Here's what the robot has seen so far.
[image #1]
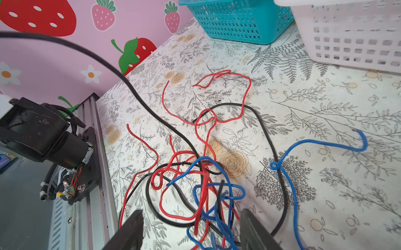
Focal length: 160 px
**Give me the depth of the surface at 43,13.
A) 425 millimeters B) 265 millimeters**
A)

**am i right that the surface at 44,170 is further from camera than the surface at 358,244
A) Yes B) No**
A)

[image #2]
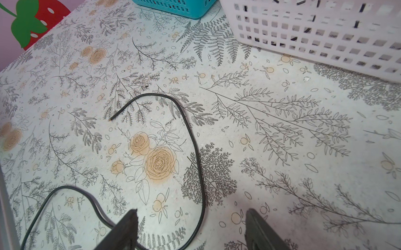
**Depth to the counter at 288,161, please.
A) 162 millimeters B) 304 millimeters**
A)

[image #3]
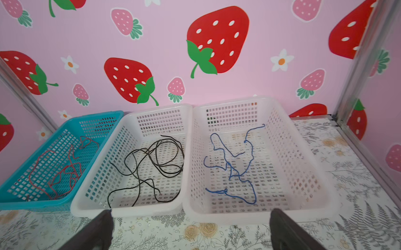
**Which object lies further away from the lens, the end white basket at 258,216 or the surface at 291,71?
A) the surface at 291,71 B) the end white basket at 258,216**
A)

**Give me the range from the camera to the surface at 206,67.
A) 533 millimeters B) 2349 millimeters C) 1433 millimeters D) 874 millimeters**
A)

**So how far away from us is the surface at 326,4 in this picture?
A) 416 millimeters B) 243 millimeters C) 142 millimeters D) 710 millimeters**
A)

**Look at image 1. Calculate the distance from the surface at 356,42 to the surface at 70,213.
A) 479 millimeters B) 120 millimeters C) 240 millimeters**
A)

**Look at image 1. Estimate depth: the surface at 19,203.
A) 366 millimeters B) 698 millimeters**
A)

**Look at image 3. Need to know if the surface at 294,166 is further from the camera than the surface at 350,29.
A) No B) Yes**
A)

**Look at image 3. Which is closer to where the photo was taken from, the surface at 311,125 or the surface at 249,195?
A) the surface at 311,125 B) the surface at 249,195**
B)

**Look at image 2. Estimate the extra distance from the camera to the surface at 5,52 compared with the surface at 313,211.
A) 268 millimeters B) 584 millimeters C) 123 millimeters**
A)

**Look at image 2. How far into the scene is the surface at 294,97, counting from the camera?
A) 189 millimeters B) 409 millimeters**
A)

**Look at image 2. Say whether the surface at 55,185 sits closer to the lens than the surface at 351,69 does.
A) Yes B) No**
B)

